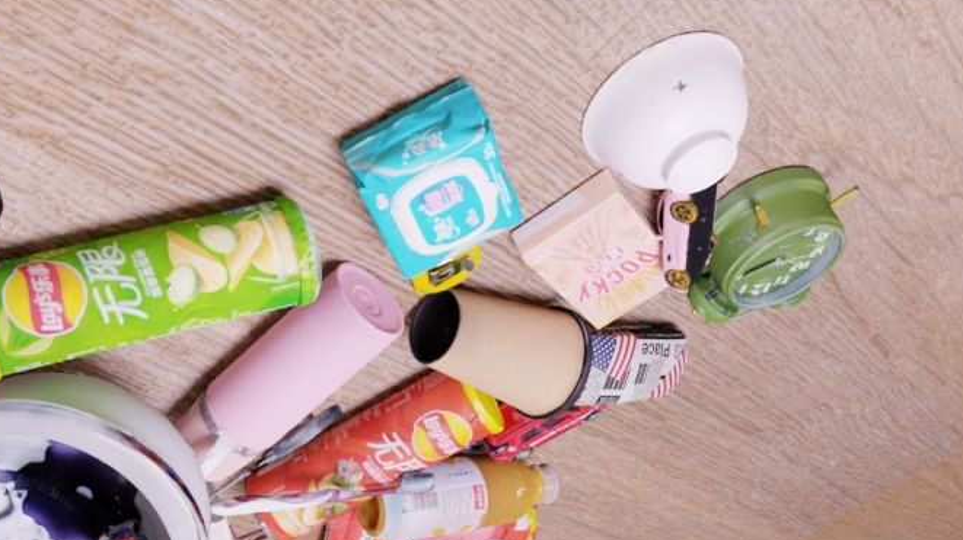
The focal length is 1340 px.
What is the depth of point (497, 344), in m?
0.988
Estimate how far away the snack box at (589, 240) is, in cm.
102.2
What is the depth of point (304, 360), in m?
0.935
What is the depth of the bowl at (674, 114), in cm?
89.5
